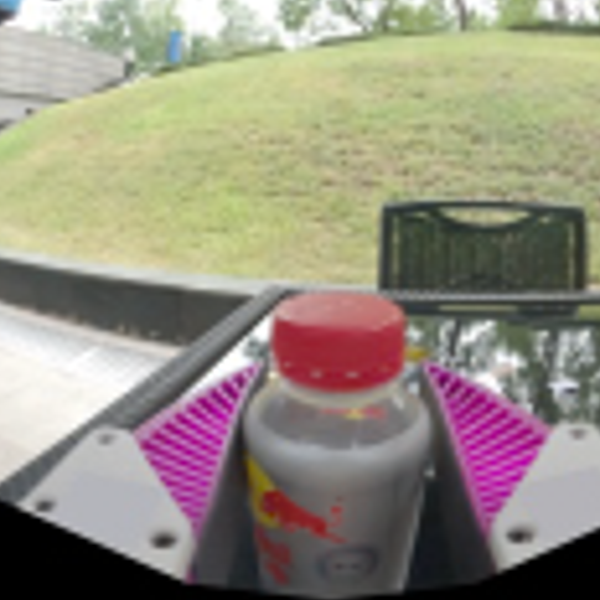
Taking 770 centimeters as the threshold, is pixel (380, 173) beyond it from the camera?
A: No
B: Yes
A

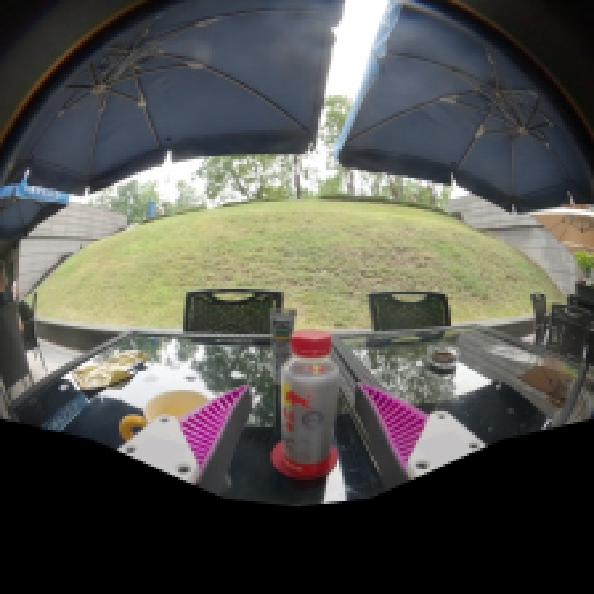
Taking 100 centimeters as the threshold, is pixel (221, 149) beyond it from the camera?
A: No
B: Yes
B

